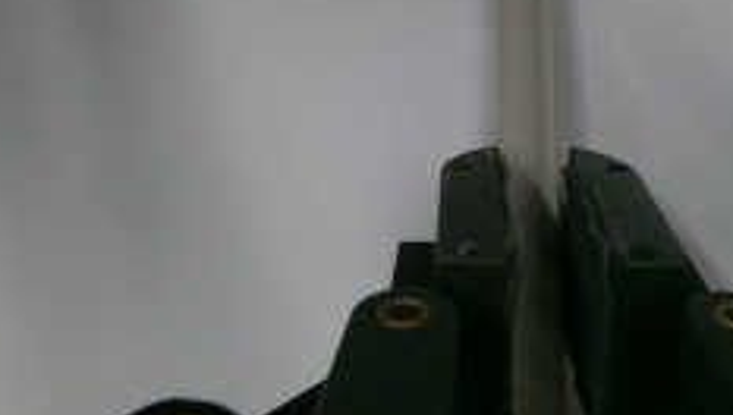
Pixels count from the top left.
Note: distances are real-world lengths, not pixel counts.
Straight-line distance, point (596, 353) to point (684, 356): 1.2cm.
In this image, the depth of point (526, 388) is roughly 8.9cm.
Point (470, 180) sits 9.0cm from the camera.
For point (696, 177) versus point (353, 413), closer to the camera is point (353, 413).
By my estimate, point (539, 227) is 9.7cm from the camera.
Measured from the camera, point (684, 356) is 6.5cm away.
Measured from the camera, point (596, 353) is 7.6cm away.
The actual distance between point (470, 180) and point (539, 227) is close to 1.5cm.
